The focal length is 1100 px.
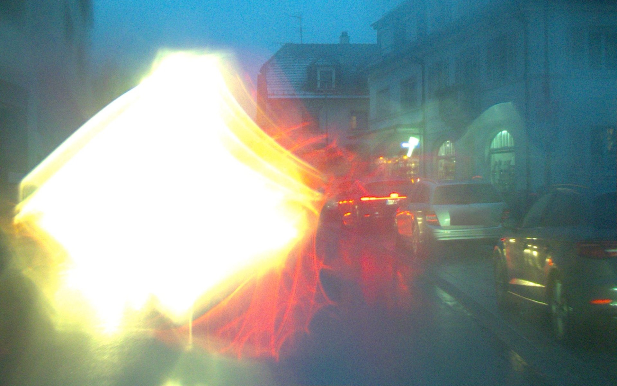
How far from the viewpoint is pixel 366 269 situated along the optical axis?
28.8 m

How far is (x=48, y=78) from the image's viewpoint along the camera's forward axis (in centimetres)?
3122

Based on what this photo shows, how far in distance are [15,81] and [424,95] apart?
28973mm

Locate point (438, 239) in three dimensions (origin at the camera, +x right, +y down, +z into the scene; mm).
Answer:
(2386, 900, 19826)

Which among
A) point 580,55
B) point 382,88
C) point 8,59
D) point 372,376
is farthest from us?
point 382,88

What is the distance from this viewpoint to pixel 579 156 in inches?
1462

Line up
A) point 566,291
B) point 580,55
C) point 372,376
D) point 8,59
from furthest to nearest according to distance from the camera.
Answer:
point 580,55 → point 8,59 → point 566,291 → point 372,376

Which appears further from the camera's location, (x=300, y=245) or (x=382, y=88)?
(x=382, y=88)

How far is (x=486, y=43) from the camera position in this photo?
139 feet

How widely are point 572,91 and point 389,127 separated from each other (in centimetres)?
2046

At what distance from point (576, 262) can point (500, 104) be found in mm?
32120

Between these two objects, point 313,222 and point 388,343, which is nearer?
point 388,343

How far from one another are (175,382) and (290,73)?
209ft

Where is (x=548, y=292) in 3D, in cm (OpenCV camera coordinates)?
(225, 96, 1024)

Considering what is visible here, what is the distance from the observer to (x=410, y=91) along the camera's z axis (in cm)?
5303

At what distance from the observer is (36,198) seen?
31212mm

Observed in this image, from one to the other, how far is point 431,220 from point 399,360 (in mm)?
10904

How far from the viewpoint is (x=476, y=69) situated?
44067 millimetres

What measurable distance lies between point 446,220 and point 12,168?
45.3ft

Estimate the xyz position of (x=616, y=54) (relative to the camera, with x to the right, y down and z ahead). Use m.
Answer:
(10.65, -4.58, 37.78)

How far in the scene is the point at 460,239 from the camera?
1972 cm

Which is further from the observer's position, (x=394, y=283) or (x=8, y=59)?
(x=394, y=283)

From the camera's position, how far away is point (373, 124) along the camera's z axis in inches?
2762
